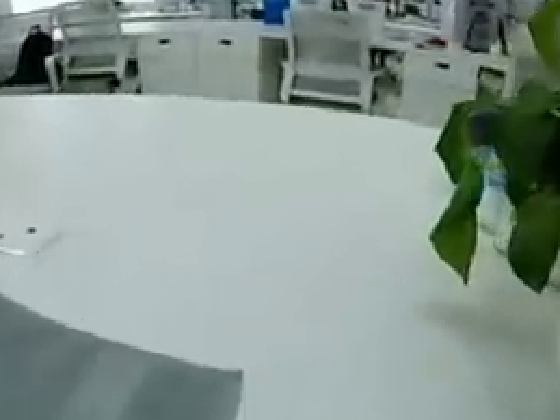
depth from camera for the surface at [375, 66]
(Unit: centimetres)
243.2 centimetres
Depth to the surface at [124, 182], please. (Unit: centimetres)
52.7 centimetres
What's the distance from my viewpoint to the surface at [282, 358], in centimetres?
28.9 centimetres
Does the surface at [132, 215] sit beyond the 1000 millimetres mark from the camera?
no
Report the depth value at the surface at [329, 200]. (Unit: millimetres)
507 millimetres
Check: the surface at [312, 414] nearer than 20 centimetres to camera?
no
